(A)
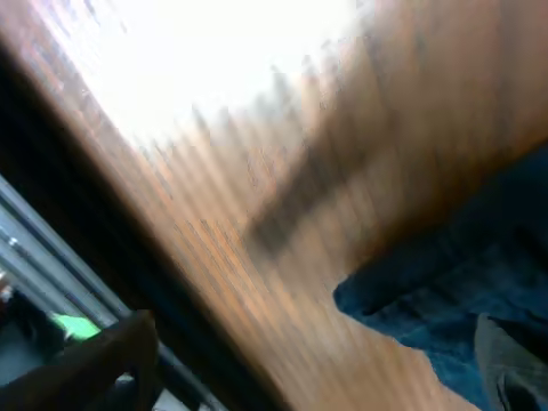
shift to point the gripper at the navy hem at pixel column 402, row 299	Right: 23 mm, then up: 8 mm.
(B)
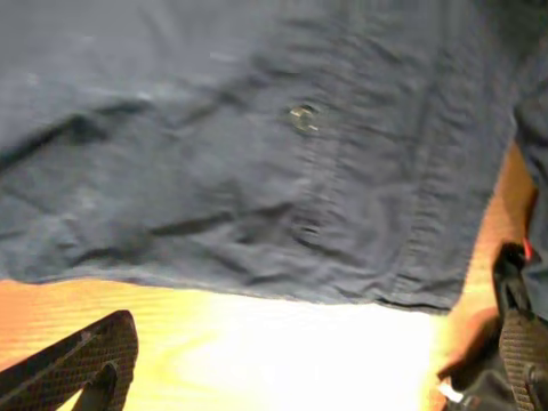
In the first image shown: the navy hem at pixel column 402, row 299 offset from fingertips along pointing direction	6 mm.
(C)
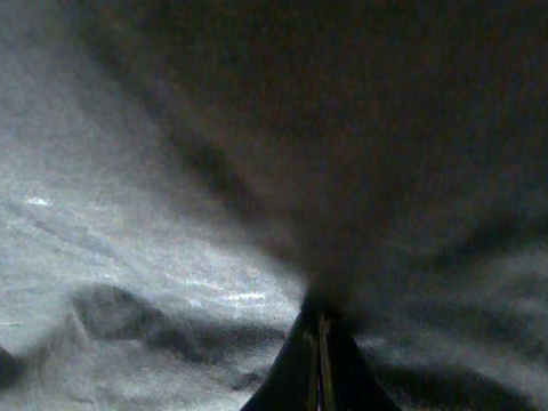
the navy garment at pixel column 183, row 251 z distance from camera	99 mm.
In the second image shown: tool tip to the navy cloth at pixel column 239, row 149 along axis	157 mm.
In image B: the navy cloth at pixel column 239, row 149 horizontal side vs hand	Left.
